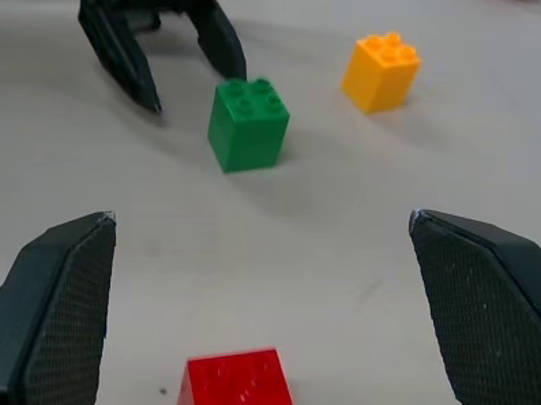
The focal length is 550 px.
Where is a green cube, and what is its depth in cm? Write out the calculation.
Pixel: (248, 116)
Opposite edges: (249, 82), (249, 168)
Size in the image = 168 − 82 = 86 px
Actual size ≈ 4.6 cm
Depth = focal length × actual size ÷ size in the image = 550 × 4.6 ÷ 86 = 29.4 cm
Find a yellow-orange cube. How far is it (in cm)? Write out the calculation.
Pixel: (384, 64)
Opposite edges: (363, 109), (397, 34)
Size in the image = √((397 − 363)² + (109 − 34)²) = 82 px
Actual size ≈ 5.2 cm
Depth = focal length × actual size ÷ size in the image = 550 × 5.2 ÷ 82 = 34.9 cm
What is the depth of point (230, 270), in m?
0.247
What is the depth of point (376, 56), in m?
0.335
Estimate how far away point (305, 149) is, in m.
0.319
